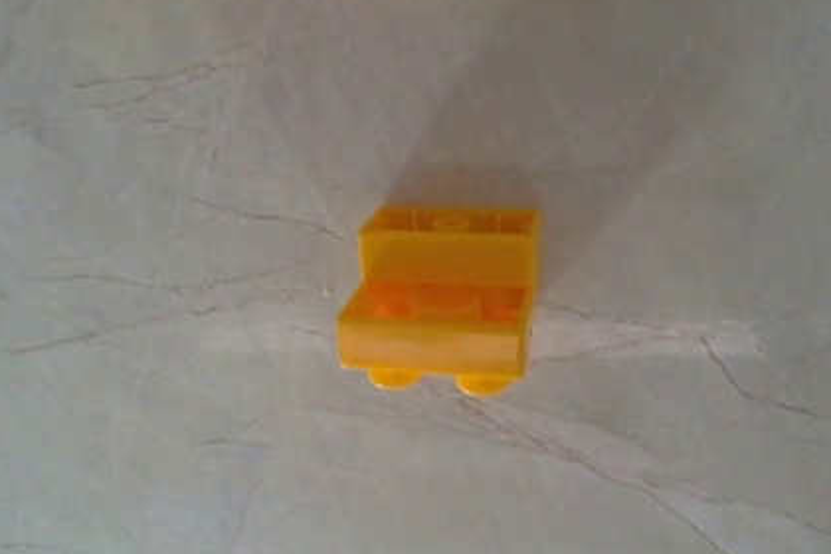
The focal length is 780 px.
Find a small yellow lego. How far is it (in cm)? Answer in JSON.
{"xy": [442, 305], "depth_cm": 13.5}
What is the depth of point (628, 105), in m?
0.134
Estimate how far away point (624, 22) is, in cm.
12.8
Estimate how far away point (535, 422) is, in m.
0.165
